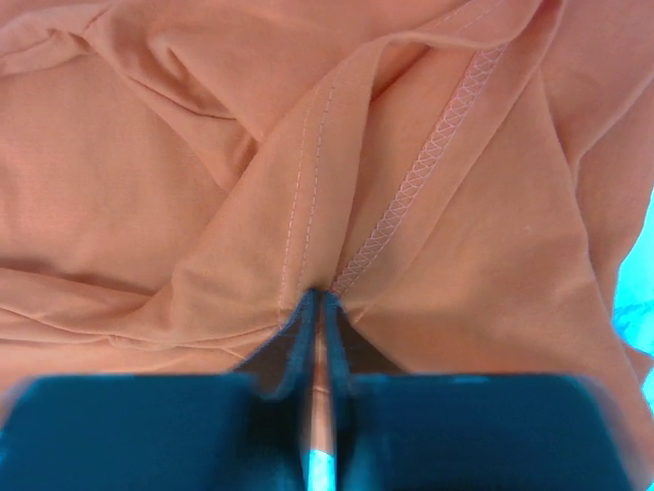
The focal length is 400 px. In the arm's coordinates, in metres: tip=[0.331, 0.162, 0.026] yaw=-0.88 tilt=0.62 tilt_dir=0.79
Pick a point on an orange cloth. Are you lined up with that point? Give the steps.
Orange cloth: at (432, 161)
Spot straight below the gripper: (319, 302)
Offset right in the picture: about 0.038 m
Offset up in the picture: about 0.051 m
Picture right, in the arm's axes = (cos(yaw), sin(yaw)) = (cos(-0.88), sin(-0.88)) = (0.637, -0.771)
Picture up, in the arm's axes = (-sin(yaw), cos(yaw)) = (0.771, 0.637)
Move = offset right * picture right + offset up * picture up = 0.038 * (0.637, -0.771) + 0.051 * (0.771, 0.637) = (0.064, 0.003) m
Target = tip + move = (0.331, 0.162) + (0.064, 0.003) = (0.395, 0.165) m
Length of the move = sqrt(0.064^2 + 0.003^2) = 0.064 m
Lined up (within 0.02 m)? 0.064 >= 0.02, so no
